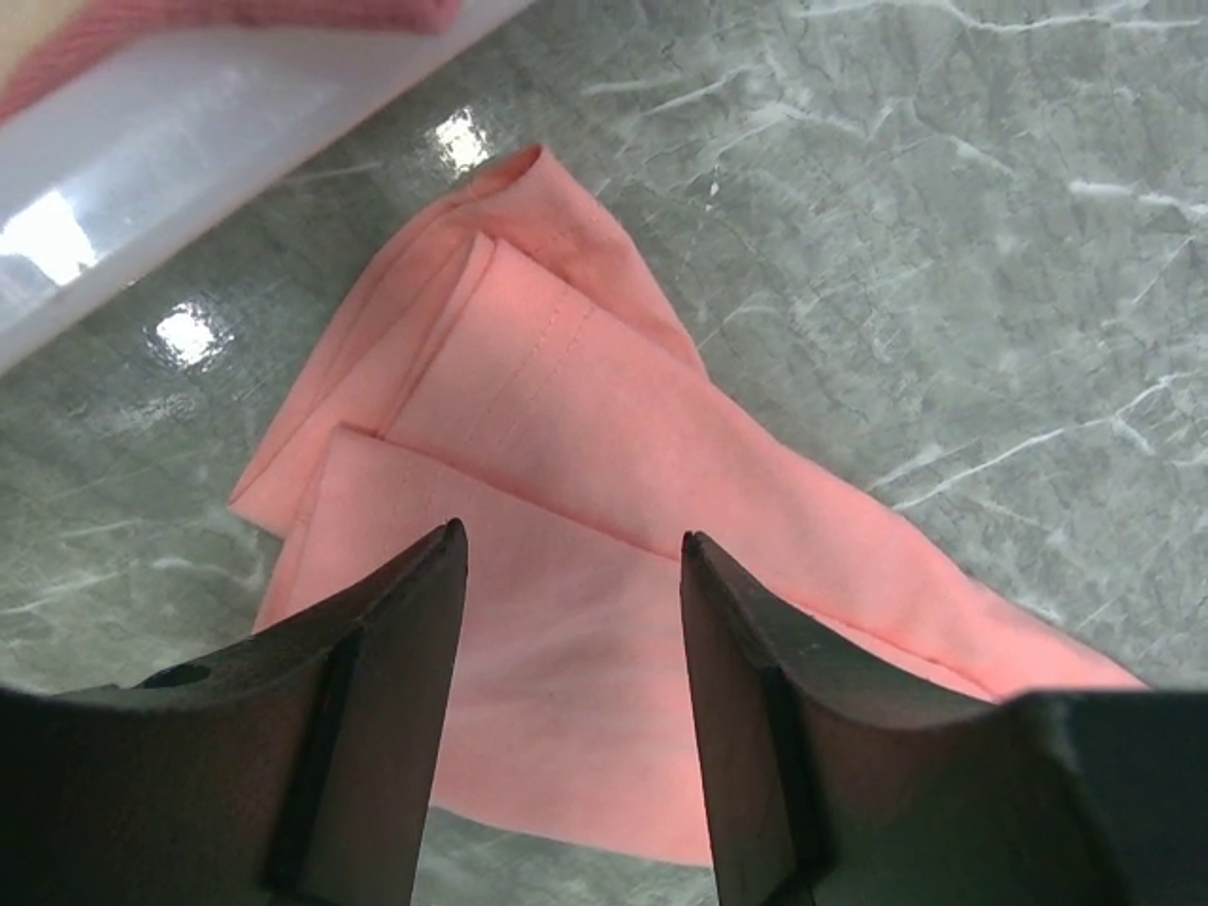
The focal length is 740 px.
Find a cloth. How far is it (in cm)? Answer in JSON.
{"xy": [504, 378], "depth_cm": 16.5}
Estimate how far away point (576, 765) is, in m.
0.218
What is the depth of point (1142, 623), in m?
0.290
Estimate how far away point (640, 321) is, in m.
0.173
